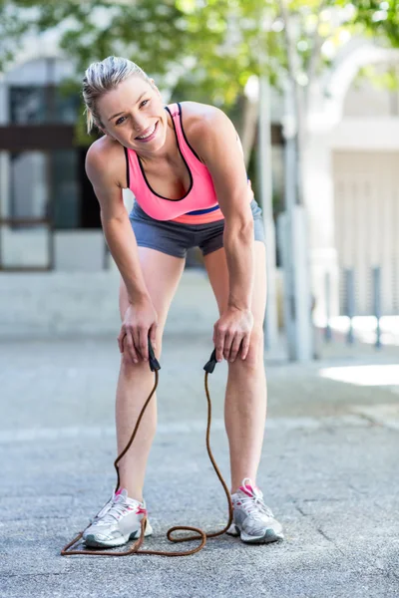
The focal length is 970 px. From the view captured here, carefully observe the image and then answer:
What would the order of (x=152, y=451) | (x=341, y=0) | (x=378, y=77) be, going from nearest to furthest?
(x=152, y=451)
(x=341, y=0)
(x=378, y=77)

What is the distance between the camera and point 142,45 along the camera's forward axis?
14312 mm

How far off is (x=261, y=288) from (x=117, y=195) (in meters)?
0.60

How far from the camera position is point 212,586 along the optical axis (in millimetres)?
2652

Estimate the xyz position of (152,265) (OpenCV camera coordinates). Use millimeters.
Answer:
(-163, -115, 3332)

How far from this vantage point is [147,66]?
1427 cm

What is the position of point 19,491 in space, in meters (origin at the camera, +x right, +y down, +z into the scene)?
(-0.77, 0.82, 4.15)

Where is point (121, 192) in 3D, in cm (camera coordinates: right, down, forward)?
(-25, -34, 315)

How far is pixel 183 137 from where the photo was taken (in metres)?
3.04

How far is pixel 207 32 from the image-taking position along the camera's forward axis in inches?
505

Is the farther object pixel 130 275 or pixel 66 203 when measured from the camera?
pixel 66 203

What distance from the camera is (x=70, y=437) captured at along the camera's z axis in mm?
5801

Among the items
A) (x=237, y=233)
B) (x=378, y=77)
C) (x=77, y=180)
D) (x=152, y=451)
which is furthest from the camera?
(x=77, y=180)

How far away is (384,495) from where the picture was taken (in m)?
3.85

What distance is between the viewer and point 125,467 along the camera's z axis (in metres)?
3.27

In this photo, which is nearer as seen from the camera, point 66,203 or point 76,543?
point 76,543

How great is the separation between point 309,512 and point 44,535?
98 centimetres

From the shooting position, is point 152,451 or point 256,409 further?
point 152,451

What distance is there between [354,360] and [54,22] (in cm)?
780

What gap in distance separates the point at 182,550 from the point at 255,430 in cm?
51

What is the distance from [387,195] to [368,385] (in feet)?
40.7

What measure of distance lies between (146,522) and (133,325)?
0.67 meters

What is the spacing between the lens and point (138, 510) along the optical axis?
127 inches
